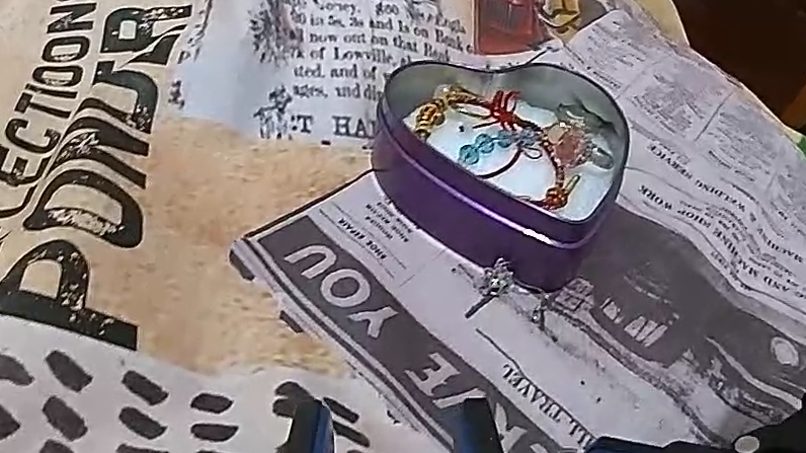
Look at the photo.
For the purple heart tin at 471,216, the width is 9.2cm.
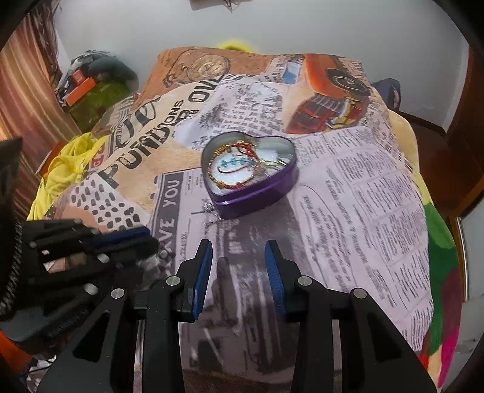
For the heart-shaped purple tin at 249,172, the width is 8.8cm.
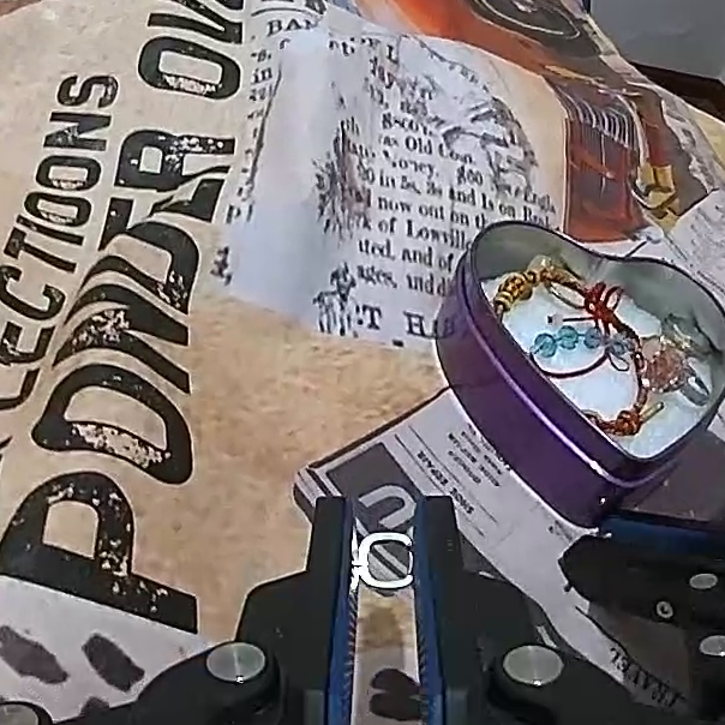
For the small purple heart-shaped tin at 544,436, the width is 9.2cm.
